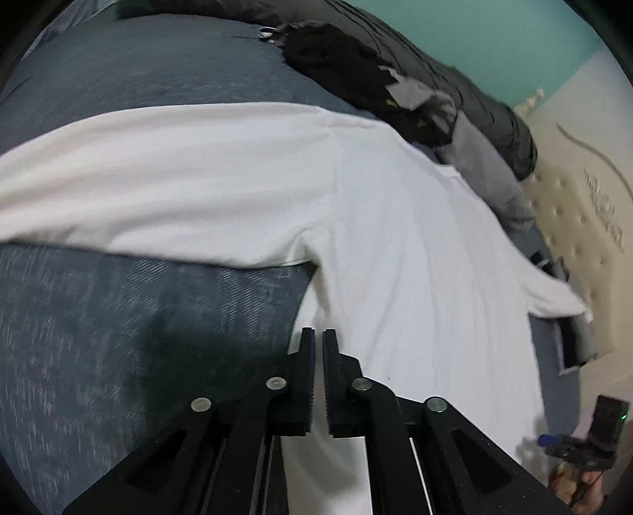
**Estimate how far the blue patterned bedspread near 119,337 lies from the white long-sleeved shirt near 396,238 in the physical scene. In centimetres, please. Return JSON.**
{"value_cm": 22.4}

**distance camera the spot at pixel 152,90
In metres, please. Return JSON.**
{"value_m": 0.167}

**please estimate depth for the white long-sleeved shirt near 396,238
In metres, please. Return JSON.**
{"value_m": 0.217}

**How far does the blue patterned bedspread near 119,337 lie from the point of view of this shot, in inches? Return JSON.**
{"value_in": 3.6}

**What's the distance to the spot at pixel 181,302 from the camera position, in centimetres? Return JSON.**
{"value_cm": 11.5}

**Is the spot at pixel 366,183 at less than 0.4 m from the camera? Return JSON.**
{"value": true}

